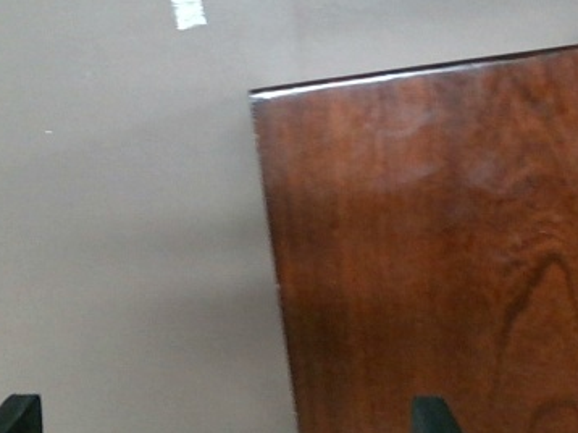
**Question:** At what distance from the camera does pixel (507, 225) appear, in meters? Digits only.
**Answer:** 0.355

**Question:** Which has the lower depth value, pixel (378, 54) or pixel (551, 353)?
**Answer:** pixel (551, 353)

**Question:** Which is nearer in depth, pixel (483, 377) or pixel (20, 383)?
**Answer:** pixel (483, 377)

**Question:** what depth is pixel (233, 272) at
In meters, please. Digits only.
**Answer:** 0.577

